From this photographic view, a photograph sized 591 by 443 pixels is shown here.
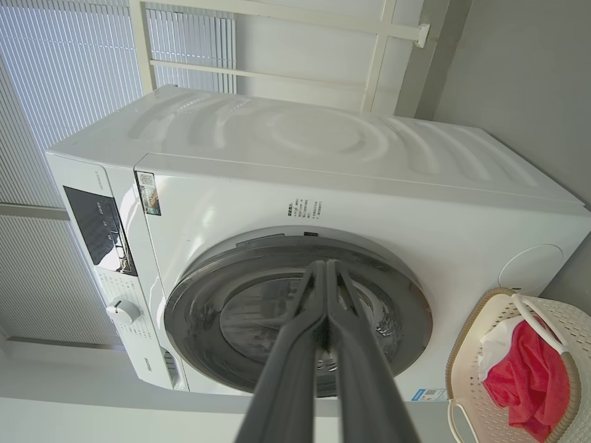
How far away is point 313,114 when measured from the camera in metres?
0.73

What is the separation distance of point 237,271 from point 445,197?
334 millimetres

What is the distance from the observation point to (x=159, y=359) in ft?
2.25

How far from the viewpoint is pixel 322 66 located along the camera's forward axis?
1205 mm

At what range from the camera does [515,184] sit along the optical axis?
0.50m

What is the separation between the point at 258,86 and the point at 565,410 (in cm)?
126.0

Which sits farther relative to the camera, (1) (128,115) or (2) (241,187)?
(1) (128,115)

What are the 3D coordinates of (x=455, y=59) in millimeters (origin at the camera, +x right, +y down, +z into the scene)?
(558, -566, 1068)

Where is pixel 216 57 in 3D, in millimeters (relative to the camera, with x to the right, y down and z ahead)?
(-293, -603, 1192)

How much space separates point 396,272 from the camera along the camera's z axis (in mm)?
448

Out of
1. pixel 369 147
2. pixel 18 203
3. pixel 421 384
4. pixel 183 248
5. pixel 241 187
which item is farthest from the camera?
pixel 18 203

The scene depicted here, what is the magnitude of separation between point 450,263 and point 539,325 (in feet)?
0.50

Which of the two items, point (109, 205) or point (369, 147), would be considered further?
point (369, 147)

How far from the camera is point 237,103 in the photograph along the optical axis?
2.420 ft

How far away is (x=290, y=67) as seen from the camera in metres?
1.21

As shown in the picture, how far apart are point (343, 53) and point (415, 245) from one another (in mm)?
980

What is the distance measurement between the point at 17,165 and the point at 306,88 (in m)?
1.32

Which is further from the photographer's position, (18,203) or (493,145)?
(18,203)

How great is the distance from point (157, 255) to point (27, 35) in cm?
122.9

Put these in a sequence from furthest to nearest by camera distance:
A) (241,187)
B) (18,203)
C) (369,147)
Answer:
1. (18,203)
2. (369,147)
3. (241,187)

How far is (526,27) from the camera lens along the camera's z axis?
2.353 feet

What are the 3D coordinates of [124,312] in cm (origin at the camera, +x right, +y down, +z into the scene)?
(-33.2, 17.7, 59.5)

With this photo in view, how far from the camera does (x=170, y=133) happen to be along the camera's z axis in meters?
0.55
